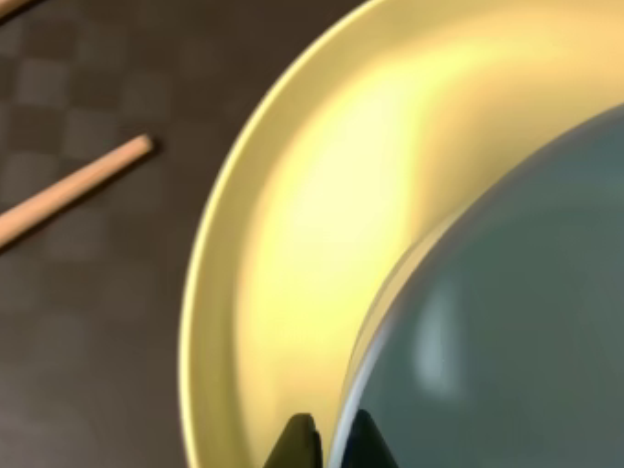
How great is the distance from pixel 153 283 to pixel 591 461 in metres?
0.105

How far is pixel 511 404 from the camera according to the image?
0.122 m

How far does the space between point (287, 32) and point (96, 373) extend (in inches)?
4.01

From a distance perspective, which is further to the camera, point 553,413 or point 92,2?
point 92,2

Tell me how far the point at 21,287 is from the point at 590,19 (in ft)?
0.530

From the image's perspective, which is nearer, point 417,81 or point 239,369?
point 239,369

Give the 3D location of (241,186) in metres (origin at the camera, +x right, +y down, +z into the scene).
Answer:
(-0.016, -0.011, 0.136)

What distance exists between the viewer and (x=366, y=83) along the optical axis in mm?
150

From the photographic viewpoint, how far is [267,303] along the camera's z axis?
0.454 ft

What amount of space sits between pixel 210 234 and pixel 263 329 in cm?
2.5

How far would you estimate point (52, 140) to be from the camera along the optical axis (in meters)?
0.146

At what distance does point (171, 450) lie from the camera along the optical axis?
0.433ft

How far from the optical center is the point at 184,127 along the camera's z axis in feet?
0.501

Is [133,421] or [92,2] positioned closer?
[133,421]

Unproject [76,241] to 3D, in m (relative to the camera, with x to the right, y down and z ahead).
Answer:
(-0.055, 0.002, 0.140)

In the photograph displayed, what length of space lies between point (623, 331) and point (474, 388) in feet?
0.111

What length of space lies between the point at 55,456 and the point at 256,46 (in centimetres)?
11.2

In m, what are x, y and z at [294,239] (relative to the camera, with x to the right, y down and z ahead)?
(-0.004, 0.001, 0.143)

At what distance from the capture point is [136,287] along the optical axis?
5.51 inches

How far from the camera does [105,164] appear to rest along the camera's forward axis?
143 mm

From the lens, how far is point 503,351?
0.121 metres
